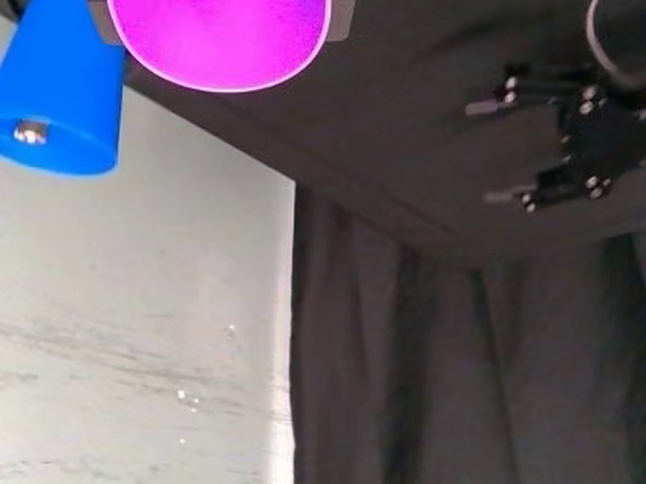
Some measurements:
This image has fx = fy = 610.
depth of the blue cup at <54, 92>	23.5 cm.
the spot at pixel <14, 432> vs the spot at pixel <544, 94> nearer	The spot at pixel <544, 94>.
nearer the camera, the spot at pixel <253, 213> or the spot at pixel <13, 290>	The spot at pixel <13, 290>.
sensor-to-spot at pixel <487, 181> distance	65.9 cm.
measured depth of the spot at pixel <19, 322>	65.8 cm.
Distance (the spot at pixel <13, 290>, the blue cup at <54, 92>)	50.6 cm.
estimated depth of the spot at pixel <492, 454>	78.7 cm.
